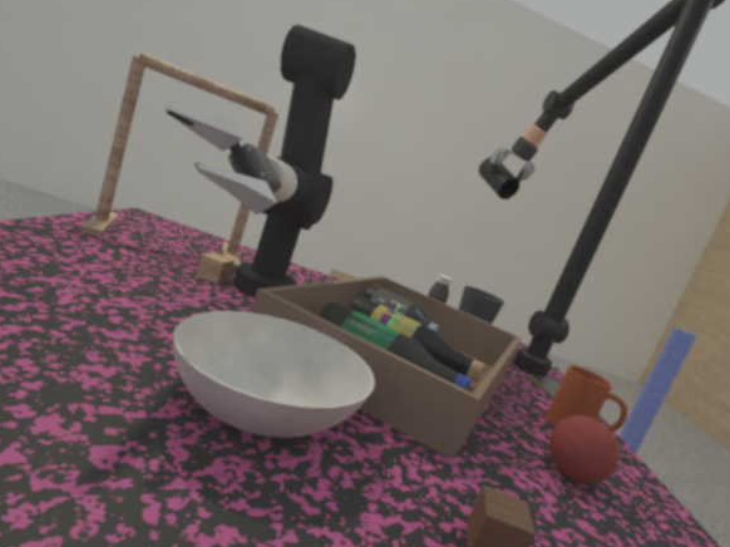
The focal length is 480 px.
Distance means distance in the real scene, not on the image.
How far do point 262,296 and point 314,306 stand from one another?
0.14 m

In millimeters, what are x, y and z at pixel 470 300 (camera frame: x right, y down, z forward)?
(214, 55, 939)

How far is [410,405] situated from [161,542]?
28.6 cm

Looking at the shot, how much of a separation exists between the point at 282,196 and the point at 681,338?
6.755 feet

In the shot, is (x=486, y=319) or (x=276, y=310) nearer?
(x=276, y=310)

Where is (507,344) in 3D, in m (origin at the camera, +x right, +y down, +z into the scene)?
(0.264, 0.132, 0.857)

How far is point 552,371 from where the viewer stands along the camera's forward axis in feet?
3.25

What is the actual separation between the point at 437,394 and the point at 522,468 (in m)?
0.14

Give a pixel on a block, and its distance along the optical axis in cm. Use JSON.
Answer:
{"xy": [215, 267], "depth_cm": 80.9}

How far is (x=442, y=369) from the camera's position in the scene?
2.085ft

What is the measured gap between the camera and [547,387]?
848 mm

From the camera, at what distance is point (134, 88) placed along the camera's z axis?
2.812 ft

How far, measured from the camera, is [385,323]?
750 mm

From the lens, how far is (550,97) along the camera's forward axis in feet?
3.96

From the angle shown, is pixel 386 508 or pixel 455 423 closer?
pixel 386 508

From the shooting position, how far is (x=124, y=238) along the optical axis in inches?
34.75

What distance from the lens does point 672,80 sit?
2.646 feet

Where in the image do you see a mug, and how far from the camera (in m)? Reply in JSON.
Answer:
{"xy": [583, 397], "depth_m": 0.675}

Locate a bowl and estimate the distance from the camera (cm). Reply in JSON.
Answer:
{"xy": [270, 373], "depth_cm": 54.2}

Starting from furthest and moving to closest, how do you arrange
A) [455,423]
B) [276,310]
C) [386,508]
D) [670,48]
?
[670,48] > [276,310] > [455,423] > [386,508]
